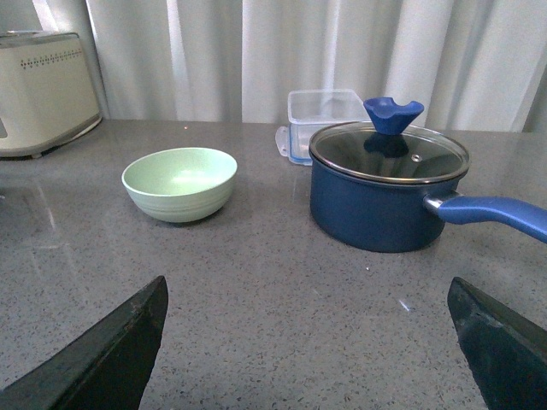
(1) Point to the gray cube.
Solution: Gray cube not visible.
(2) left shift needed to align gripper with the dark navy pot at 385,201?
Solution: No.
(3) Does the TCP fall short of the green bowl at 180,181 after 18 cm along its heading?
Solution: Yes.
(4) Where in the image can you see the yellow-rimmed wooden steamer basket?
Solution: Not visible.
